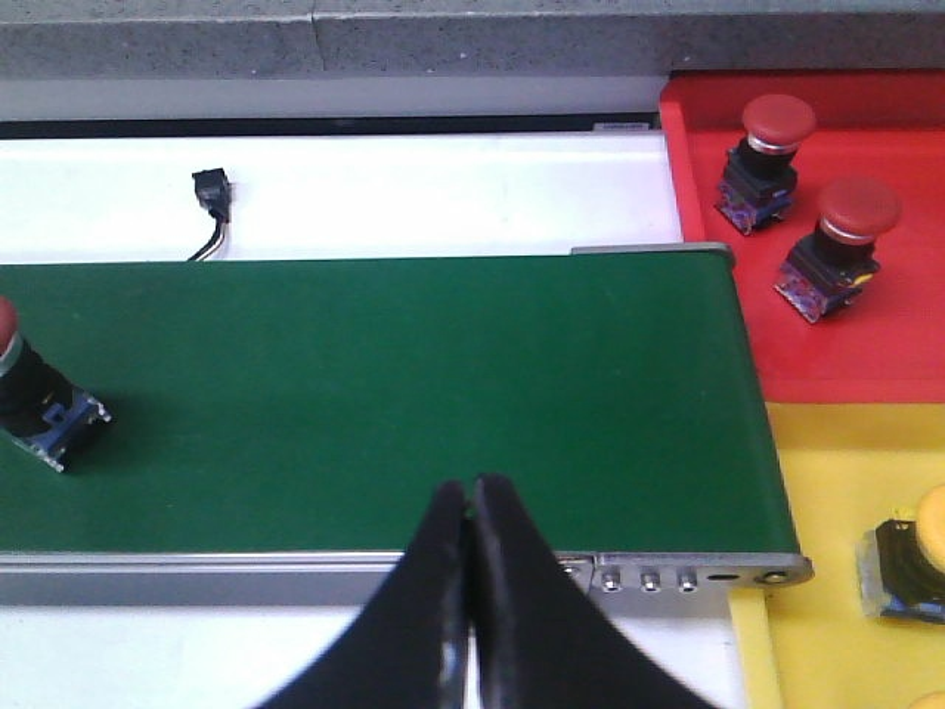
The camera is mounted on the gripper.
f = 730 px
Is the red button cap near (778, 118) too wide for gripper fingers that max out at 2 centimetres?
yes
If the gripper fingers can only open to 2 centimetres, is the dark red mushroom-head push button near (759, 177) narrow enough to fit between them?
no
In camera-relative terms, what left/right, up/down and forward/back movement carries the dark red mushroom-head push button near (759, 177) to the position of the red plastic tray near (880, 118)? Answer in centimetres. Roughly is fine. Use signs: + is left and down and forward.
-11, -5, 7
